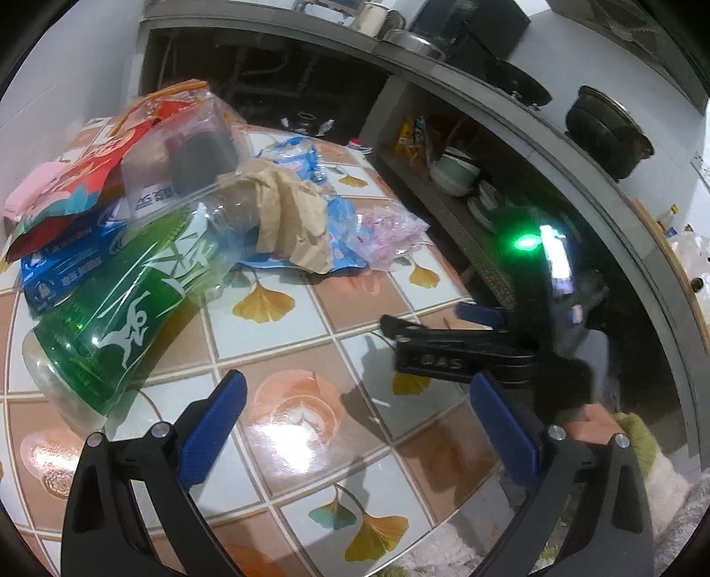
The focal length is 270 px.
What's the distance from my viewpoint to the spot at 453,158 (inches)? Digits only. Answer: 31.9
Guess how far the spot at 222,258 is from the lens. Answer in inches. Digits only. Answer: 6.9
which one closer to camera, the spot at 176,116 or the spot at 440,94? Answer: spot at 176,116
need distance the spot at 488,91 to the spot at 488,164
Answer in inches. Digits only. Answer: 25.2
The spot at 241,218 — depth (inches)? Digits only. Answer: 8.1
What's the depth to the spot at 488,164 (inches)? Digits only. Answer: 42.4
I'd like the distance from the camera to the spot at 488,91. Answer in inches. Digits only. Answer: 20.0
